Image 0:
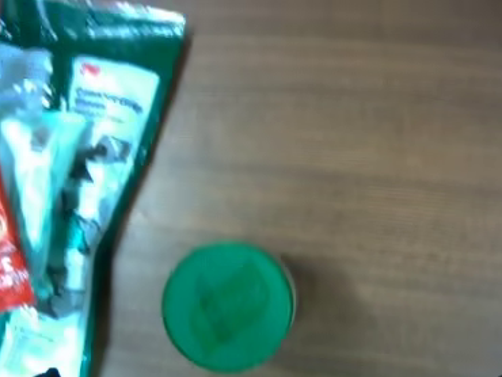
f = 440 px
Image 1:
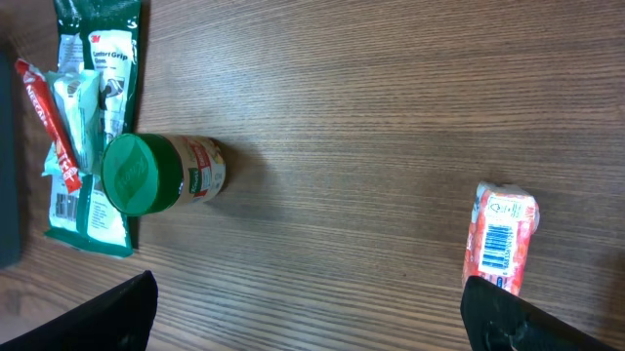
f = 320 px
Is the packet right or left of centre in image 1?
right
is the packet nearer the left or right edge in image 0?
left
